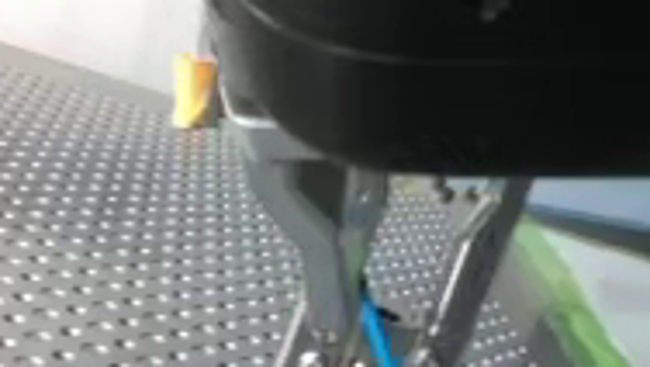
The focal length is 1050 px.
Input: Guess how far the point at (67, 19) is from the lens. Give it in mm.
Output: 1246 millimeters
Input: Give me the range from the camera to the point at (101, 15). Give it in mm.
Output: 1249 millimeters
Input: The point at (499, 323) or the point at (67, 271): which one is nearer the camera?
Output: the point at (67, 271)
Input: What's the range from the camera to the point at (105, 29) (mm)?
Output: 1254 millimeters
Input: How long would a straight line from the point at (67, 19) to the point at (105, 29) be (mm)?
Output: 41 millimeters
